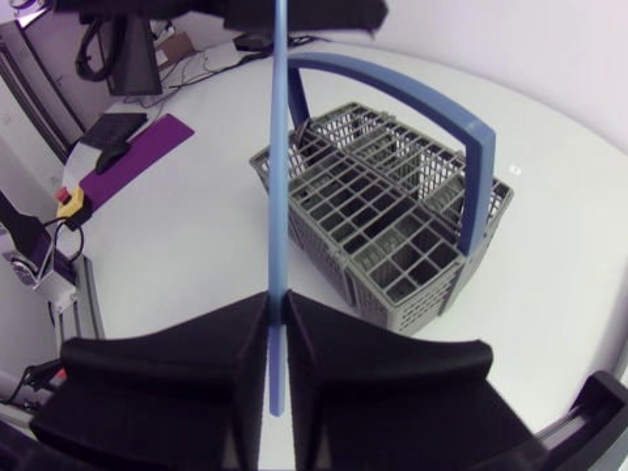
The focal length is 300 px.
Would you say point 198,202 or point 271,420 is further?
point 198,202

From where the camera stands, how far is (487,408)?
36mm

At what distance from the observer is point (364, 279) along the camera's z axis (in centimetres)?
19.2

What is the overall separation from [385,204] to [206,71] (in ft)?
3.366

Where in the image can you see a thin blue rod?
[278, 183]

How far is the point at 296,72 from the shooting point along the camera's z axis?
0.829 ft

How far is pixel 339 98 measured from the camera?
570mm

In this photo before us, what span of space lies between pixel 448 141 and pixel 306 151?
0.268 meters

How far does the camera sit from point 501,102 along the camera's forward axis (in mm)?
459

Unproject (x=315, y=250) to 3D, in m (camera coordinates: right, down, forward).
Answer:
(0.002, 0.015, 0.293)

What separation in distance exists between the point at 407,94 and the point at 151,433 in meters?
0.173

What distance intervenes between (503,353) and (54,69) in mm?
4753

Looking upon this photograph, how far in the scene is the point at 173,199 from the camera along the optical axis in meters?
0.489

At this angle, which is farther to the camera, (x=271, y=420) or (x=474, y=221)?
(x=271, y=420)

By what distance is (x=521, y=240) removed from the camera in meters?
0.301

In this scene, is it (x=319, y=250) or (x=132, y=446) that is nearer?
(x=132, y=446)

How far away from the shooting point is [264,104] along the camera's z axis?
62.7cm

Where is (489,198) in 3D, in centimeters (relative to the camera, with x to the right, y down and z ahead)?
(10.6, -2.1, 15.6)
